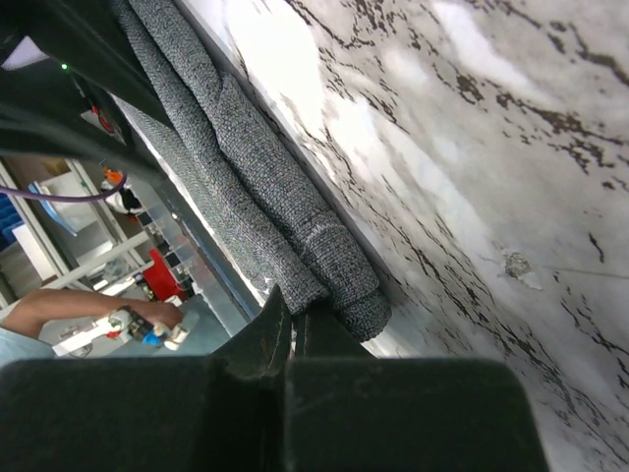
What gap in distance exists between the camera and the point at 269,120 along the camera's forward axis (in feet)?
0.395

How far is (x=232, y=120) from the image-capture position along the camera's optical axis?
11.5 centimetres

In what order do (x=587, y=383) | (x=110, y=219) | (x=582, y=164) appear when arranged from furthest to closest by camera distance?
(x=110, y=219)
(x=587, y=383)
(x=582, y=164)

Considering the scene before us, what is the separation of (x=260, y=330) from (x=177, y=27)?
0.321 ft

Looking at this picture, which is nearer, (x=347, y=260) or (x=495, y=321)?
(x=495, y=321)

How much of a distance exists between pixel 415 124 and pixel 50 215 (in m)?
2.577

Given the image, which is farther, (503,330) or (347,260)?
(347,260)

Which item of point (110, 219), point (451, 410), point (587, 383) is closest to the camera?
point (451, 410)

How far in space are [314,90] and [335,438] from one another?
0.262 ft

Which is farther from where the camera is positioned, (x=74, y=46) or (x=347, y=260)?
(x=74, y=46)

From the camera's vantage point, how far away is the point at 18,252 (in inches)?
81.99

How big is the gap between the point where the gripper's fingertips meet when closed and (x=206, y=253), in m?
0.291

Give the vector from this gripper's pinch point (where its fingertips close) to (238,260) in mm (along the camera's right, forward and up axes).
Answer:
(-28, 19, 10)

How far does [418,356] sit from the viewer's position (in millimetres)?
127

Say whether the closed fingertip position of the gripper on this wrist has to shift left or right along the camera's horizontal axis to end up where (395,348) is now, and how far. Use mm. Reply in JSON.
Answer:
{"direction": "right", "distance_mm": 35}

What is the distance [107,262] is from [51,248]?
27.8 centimetres

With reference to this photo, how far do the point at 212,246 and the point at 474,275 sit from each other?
1.074 feet

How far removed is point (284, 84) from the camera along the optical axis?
0.101 m

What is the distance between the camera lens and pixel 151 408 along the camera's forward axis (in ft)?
0.102

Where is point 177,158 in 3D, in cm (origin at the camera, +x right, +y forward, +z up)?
(-6.0, 16.4, 3.4)

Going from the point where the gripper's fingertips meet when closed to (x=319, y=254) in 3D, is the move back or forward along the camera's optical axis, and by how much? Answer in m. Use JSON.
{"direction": "back", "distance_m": 0.040}

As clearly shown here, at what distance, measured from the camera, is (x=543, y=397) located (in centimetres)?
8.6

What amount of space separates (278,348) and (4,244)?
8.751 feet

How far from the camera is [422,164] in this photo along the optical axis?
7.6 cm

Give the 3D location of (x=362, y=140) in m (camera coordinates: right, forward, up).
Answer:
(0.010, 0.087, 0.022)

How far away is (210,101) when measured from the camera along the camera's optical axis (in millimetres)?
117

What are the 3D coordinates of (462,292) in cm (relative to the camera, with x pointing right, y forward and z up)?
(3.3, 8.8, -1.3)
